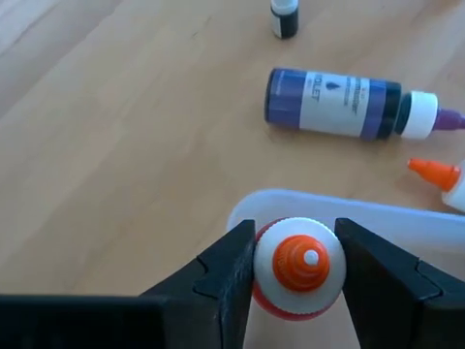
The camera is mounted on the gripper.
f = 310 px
From where the picture was taken, the orange cap at [299, 256] is about 8 cm away.
